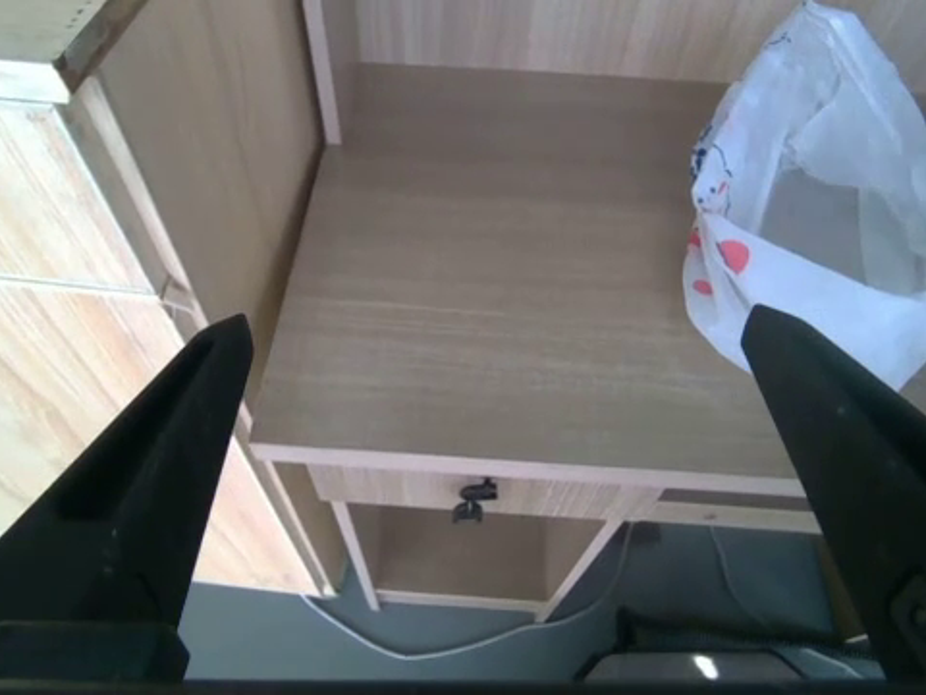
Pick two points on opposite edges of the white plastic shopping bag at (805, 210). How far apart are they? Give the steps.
Actual span: about 24.8 cm
Opposite edges: (723, 100), (921, 364)
Apparent span = sqrt((921 - 723)^2 + (364 - 100)^2) = 330 px
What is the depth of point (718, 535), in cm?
112.5
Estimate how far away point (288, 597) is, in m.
1.071
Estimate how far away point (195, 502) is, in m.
0.104
